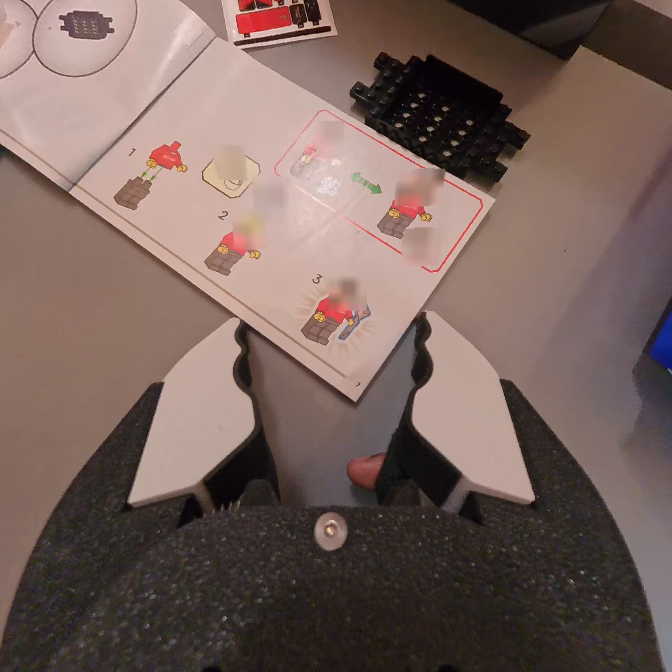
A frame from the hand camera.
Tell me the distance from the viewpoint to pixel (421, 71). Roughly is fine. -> Estimated at 6 inches.
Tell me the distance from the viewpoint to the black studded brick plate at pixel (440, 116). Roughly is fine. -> Estimated at 6 inches.
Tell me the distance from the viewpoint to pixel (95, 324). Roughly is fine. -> Estimated at 6 inches.
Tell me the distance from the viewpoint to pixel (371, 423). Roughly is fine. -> Estimated at 5 inches.
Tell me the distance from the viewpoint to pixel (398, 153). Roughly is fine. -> Estimated at 6 inches.
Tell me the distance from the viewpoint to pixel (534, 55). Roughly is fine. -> Estimated at 7 inches.
